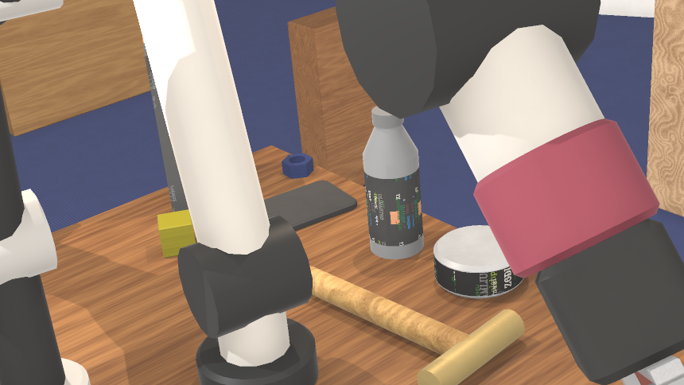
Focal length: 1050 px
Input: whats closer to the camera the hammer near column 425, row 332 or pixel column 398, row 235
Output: hammer near column 425, row 332
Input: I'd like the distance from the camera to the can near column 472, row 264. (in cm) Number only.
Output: 95.9
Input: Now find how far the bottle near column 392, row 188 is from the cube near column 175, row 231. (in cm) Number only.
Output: 23.4
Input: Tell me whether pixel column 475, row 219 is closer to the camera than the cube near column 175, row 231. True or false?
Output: false
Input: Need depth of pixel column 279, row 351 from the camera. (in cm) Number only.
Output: 85.4
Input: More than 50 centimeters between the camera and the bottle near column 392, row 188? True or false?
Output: true
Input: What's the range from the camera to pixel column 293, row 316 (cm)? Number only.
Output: 97.3
